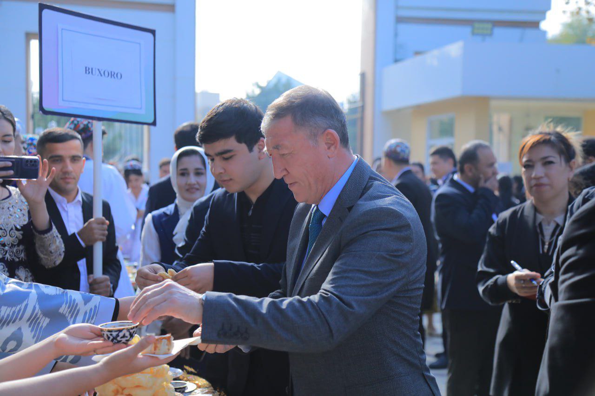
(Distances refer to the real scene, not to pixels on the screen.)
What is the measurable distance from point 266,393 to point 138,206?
255 inches

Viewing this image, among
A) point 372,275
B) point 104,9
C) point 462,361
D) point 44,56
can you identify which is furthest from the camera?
point 104,9

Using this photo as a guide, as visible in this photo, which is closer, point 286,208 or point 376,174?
point 376,174

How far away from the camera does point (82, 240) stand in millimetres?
3057

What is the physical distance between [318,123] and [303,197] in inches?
10.5

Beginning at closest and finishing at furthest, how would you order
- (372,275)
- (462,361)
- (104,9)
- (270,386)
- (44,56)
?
1. (372,275)
2. (270,386)
3. (44,56)
4. (462,361)
5. (104,9)

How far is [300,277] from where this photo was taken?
184 cm

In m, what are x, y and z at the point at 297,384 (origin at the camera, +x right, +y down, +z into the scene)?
(0.00, 0.62, 1.77)

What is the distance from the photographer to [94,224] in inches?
119

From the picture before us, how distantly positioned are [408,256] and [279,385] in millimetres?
997

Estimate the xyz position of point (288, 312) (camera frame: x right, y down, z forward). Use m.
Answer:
(-0.02, 0.33, 1.54)

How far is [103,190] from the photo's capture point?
176 inches

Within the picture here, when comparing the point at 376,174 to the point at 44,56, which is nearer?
the point at 376,174

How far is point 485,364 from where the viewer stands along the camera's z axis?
4.20 m

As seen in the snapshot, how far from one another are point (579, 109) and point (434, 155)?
40.7 ft

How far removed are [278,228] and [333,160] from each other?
0.70 m

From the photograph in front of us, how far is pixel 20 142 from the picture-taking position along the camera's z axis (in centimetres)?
368

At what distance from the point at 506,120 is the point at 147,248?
16.8 meters

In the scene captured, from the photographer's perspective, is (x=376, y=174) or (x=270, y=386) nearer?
(x=376, y=174)

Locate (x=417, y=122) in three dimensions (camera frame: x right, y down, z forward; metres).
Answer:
(4.19, -2.65, 18.78)

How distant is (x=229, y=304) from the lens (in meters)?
1.54

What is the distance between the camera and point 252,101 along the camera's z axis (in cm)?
271

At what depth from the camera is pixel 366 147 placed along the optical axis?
778 inches
